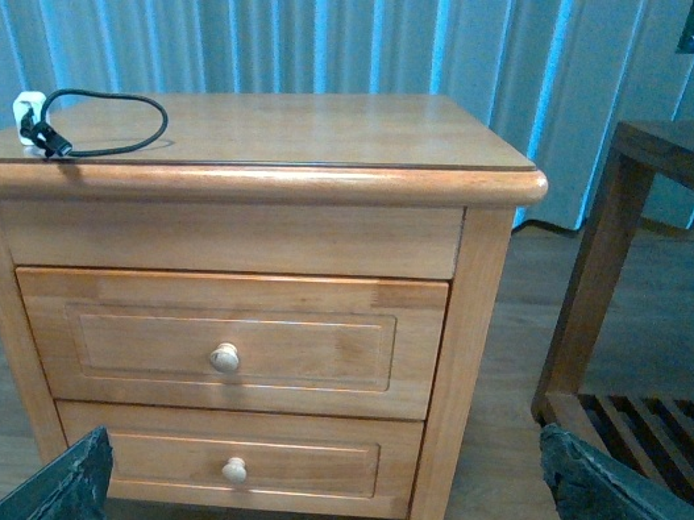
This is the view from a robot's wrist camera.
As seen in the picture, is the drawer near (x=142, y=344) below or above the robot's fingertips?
Above
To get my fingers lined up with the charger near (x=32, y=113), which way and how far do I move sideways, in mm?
199 mm left
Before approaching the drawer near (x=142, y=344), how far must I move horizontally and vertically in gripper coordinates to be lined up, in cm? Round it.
13 cm left, 19 cm down
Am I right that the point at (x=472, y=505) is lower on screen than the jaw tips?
Yes
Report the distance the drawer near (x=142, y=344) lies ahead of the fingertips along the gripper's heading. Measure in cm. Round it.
About 34 cm
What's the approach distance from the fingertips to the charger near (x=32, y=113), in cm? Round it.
About 36 cm
